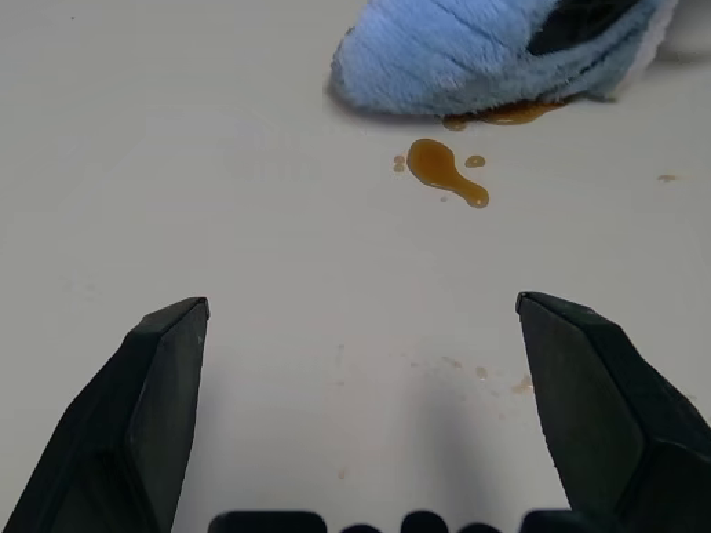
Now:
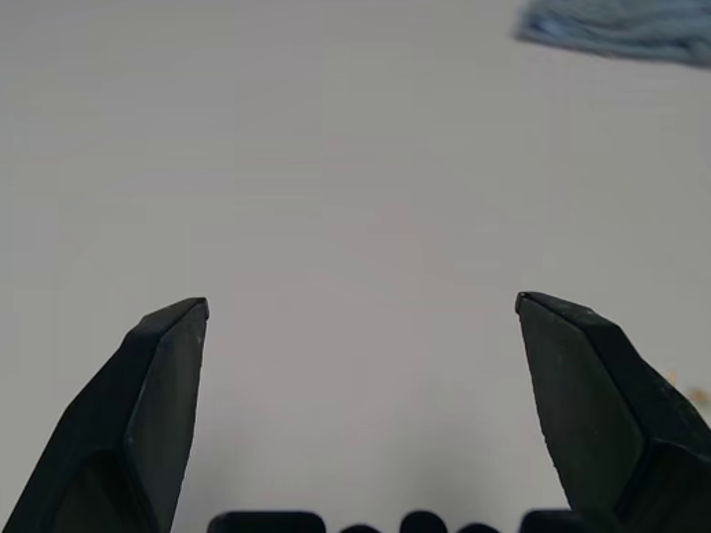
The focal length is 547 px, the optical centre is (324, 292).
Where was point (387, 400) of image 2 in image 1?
[229, 327]
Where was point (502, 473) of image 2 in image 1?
[354, 386]
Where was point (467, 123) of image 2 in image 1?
[305, 16]
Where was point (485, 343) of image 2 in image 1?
[332, 252]
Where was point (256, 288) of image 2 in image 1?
[72, 221]
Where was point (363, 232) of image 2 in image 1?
[194, 144]
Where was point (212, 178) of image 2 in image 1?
[11, 96]
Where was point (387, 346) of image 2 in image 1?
[226, 268]
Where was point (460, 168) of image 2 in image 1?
[299, 66]
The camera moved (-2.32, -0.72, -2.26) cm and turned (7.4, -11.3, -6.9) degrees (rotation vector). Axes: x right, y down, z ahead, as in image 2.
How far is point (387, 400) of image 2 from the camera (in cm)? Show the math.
In image 1: (229, 327)
Lens distortion: small
With the camera's turn undone = (229, 327) rotated by (-7.4, 11.3, 6.9) degrees = (329, 393)
Shift in x = 329 - 387 = -58 px
Pixels from centre = 329 - 324 = 5 px
Depth = (focal length × move right - pixels from centre × move ahead) / shift = (547 × (-2.32) - 5 × (-2.26)) / (-58) = (-1269.04 - (-11.3)) / (-58) = -1257.74 / (-58) = 21.7 cm
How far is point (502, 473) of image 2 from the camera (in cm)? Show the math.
In image 1: (354, 386)
Lens distortion: small
With the camera's turn undone = (354, 386) rotated by (-7.4, 11.3, 6.9) degrees = (451, 475)
Shift in x = 451 - 502 = -51 px
Pixels from centre = 451 - 324 = 127 px
Depth = (focal length × move right - pixels from centre × move ahead) / shift = (547 × (-2.32) - 127 × (-2.26)) / (-51) = (-1269.04 - (-287.02)) / (-51) = -982.02 / (-51) = 19.3 cm
